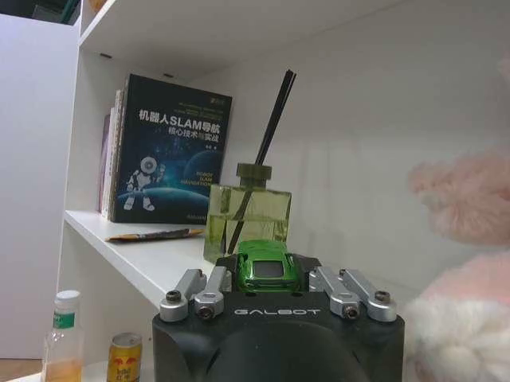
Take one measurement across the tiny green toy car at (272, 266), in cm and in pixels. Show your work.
Actual span ≈ 3.6 cm
Endpoints: (237, 266), (295, 266)
Span in the image = 295 - 237 = 58 px
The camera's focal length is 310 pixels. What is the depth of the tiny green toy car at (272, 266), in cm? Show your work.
Distance from the camera = focal length · actual span / span in the image = 310 · 3.6 / 58 = 19.2 cm
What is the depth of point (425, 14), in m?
0.337
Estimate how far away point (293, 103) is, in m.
0.485
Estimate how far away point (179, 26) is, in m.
0.480
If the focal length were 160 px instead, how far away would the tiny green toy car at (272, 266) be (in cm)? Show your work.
Distance from the camera = focal length · actual span / span in the image = 160 · 3.6 / 58 = 9.9 cm
